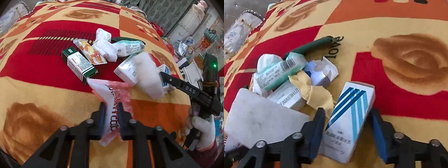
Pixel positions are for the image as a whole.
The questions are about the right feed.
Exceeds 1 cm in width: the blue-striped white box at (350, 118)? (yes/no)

yes

